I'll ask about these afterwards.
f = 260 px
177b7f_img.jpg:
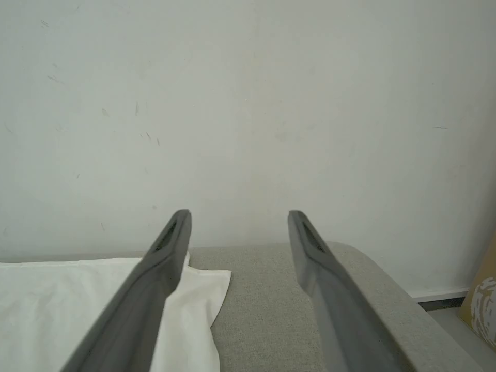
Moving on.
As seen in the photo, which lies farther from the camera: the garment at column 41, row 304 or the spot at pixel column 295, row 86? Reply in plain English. For the garment at column 41, row 304 versus the spot at pixel column 295, row 86, the deeper object is the spot at pixel column 295, row 86.
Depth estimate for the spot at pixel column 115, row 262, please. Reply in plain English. The spot at pixel column 115, row 262 is at a depth of 42.7cm.
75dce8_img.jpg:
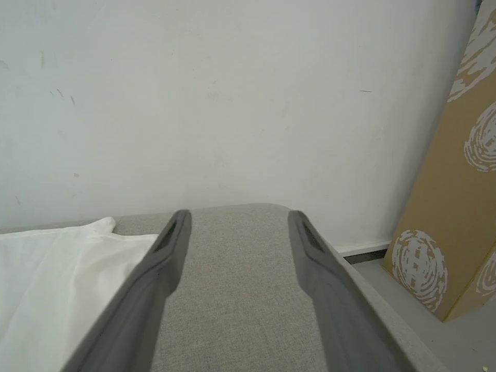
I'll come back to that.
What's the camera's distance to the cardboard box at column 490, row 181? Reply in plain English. The camera depth at the cardboard box at column 490, row 181 is 56.8cm.
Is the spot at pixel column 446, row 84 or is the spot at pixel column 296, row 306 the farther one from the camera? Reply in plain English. Of the spot at pixel column 446, row 84 and the spot at pixel column 296, row 306, the more remote from the camera is the spot at pixel column 446, row 84.
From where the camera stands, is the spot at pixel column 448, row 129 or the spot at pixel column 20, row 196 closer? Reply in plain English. Comparing the spot at pixel column 448, row 129 with the spot at pixel column 20, row 196, the nearer to the camera is the spot at pixel column 20, row 196.
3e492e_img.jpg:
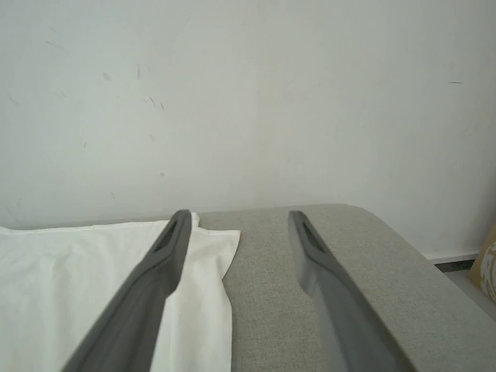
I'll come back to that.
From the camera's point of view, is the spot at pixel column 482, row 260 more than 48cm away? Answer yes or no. Yes.
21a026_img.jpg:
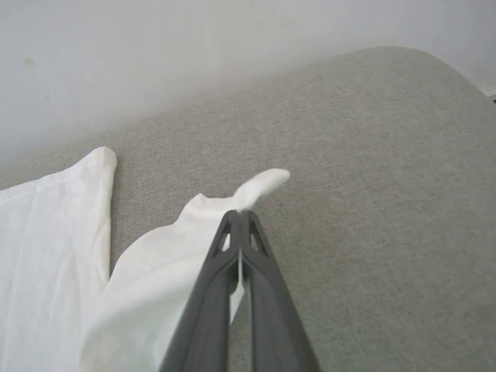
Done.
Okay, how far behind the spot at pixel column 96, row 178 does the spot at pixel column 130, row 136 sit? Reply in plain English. With the spot at pixel column 96, row 178 set to zero depth, the spot at pixel column 130, row 136 sits at 3.5cm.
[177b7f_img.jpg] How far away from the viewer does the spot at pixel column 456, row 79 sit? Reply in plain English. From where the picture was taken, the spot at pixel column 456, row 79 is about 55.0cm away.
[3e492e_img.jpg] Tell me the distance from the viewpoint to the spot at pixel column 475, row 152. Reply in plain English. Looking through the camera, the spot at pixel column 475, row 152 is about 63.8cm away.
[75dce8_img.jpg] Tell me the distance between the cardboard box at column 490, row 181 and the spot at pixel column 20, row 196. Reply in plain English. The distance separating the cardboard box at column 490, row 181 and the spot at pixel column 20, row 196 is roughly 101.7cm.
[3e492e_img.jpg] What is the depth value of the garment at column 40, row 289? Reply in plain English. The distance between the camera and the garment at column 40, row 289 comes out to 29.4cm.
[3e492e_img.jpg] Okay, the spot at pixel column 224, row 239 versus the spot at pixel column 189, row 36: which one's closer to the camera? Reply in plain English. Of the spot at pixel column 224, row 239 and the spot at pixel column 189, row 36, the lower depth value goes to the spot at pixel column 224, row 239.
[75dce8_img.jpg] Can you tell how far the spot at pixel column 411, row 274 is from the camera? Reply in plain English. Along the camera's viewing axis, the spot at pixel column 411, row 274 is 76.8cm out.
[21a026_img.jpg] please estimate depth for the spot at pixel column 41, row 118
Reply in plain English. The estimated depth of the spot at pixel column 41, row 118 from the camera is 32.1cm.
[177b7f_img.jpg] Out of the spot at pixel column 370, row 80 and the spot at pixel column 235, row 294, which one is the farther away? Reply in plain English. Of the spot at pixel column 370, row 80 and the spot at pixel column 235, row 294, the more distant from the viewpoint is the spot at pixel column 370, row 80.
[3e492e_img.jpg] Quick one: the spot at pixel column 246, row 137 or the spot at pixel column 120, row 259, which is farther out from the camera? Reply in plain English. Measured from the camera, the farther of the spot at pixel column 120, row 259 and the spot at pixel column 246, row 137 is the spot at pixel column 246, row 137.
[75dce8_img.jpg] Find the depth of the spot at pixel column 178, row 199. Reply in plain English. The spot at pixel column 178, row 199 lies at roughly 59.6cm from the camera.
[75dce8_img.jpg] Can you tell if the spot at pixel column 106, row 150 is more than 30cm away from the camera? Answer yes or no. Yes.
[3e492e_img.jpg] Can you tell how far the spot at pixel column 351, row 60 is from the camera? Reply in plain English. The z-distance from the camera to the spot at pixel column 351, row 60 is 50.7cm.
